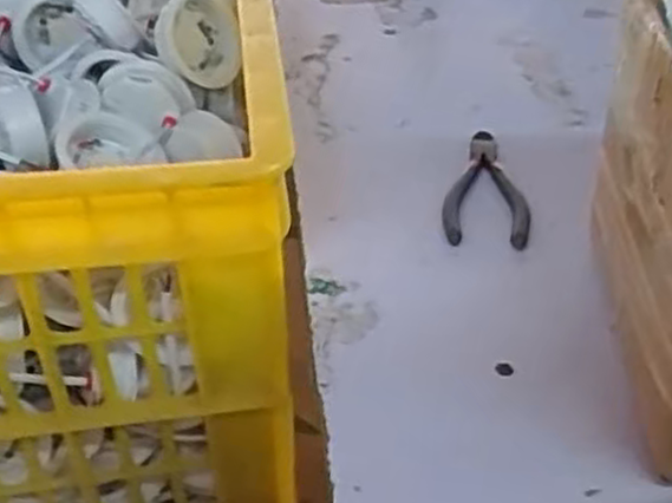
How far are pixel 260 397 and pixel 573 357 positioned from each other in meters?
0.206

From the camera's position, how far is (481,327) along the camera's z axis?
456mm

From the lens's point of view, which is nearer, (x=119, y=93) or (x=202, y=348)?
(x=202, y=348)

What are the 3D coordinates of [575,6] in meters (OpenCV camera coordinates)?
(0.224, -0.229, 0.817)

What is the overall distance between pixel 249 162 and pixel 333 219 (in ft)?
0.315

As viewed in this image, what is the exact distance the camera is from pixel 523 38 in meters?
0.733

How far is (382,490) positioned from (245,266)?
0.165 metres

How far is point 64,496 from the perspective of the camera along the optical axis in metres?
0.632

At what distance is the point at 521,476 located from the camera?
375 millimetres

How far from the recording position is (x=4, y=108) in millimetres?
656

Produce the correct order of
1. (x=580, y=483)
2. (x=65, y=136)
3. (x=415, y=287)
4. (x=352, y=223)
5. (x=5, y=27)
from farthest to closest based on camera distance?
(x=5, y=27) → (x=65, y=136) → (x=352, y=223) → (x=415, y=287) → (x=580, y=483)

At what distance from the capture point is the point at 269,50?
0.574 meters

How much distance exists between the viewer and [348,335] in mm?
454

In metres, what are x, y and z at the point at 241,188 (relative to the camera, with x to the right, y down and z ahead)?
(-0.048, -0.032, 0.462)

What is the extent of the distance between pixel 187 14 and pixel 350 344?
363 millimetres

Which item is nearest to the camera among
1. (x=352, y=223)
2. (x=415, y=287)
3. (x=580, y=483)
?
(x=580, y=483)

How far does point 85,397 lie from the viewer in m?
0.563

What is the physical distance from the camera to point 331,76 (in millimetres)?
707

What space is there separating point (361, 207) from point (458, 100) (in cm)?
15.6

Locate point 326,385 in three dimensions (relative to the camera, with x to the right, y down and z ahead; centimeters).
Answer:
(-0.4, 6.4, 42.3)

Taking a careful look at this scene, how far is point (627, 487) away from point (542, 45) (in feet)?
1.468

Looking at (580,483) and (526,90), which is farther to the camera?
(526,90)
